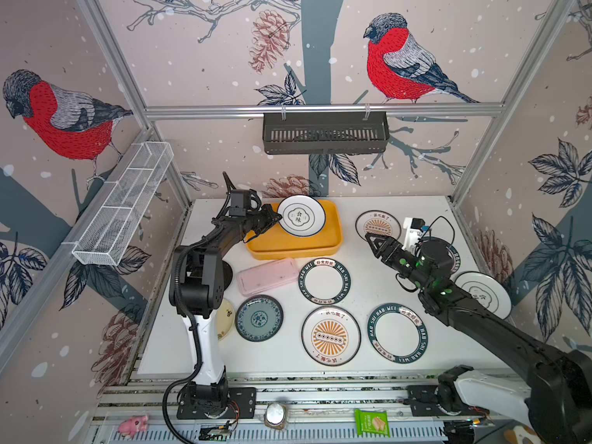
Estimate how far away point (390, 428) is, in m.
0.709
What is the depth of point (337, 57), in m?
0.857
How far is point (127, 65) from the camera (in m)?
0.839
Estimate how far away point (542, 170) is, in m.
0.789
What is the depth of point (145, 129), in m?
0.957
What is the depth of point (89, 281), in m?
0.730
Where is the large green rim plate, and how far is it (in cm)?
(397, 333), 85.6 cm
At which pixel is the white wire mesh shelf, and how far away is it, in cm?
(104, 244), 70.3 cm
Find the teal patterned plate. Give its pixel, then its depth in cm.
(258, 318), 89.3 cm
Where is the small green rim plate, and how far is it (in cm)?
(323, 281), 97.4 cm
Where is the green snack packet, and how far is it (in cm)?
(373, 422), 70.1 cm
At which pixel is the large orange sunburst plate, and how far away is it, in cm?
(331, 336), 85.2 cm
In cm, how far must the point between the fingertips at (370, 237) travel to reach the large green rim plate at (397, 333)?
31.4
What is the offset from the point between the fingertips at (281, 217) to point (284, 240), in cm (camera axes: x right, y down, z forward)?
1.4, 8.1, -3.7
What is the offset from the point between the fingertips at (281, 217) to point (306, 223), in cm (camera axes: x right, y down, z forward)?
9.0, 2.2, 0.6
